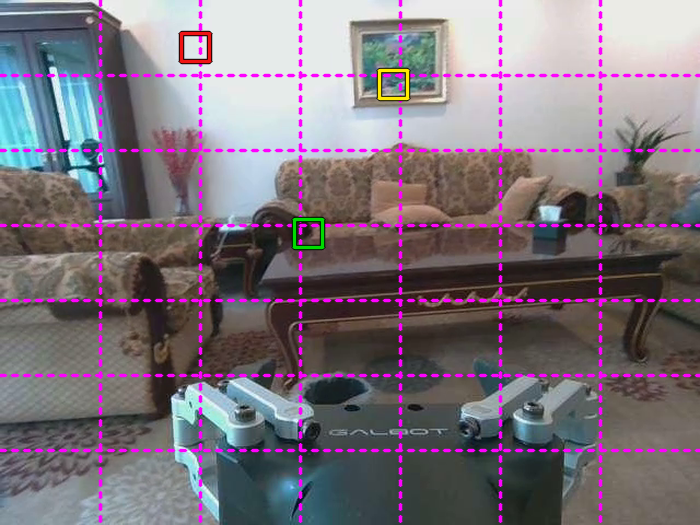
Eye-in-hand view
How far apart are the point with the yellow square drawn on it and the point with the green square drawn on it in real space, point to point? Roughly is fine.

1.6 m.

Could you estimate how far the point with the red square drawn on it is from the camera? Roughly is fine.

3.5 m.

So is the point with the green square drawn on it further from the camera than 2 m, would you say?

Yes.

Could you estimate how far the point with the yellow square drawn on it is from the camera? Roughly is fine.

3.6 m.

